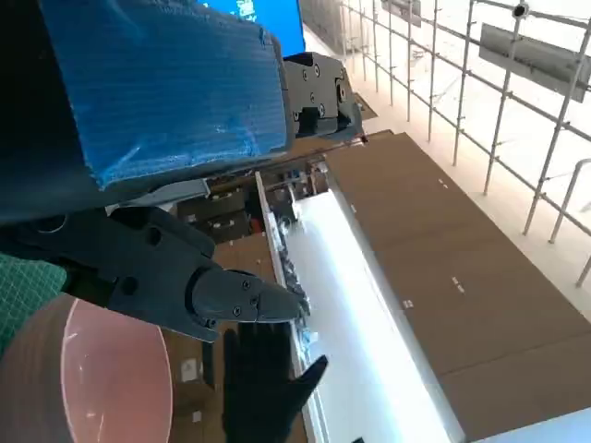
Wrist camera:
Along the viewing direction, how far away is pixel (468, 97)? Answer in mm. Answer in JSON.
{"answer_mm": 3212}
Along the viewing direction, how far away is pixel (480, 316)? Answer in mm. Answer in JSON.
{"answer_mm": 2025}
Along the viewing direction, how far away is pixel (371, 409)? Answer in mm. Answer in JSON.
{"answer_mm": 2243}
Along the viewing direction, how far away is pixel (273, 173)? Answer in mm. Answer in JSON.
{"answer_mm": 3893}
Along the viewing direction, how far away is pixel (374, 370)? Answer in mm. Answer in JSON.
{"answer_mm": 2400}
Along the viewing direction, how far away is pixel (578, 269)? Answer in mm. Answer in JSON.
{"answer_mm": 2460}
